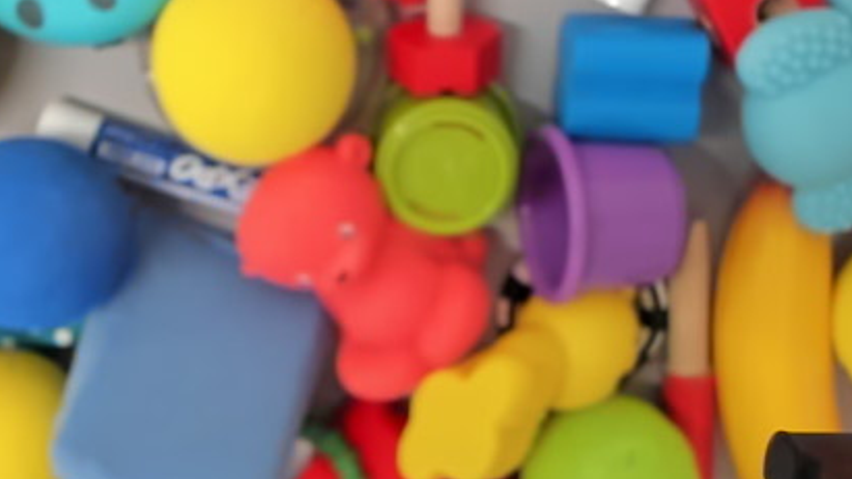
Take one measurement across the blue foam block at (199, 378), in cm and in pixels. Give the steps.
Physical size ≈ 7.7 cm
Endpoints: (82, 338), (304, 414)
Size in pixels = √((304 - 82)² + (414 - 338)²) = 235 px
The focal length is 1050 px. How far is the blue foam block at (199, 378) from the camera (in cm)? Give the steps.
Distance from the camera = focal length × physical size / size in pixels = 1050 × 7.7 / 235 = 34.4 cm
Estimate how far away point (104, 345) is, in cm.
34.1
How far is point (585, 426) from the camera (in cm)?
35.4
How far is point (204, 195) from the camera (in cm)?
35.8
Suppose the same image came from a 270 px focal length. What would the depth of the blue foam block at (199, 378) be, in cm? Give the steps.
Distance from the camera = focal length × physical size / size in pixels = 270 × 7.7 / 235 = 8.8 cm
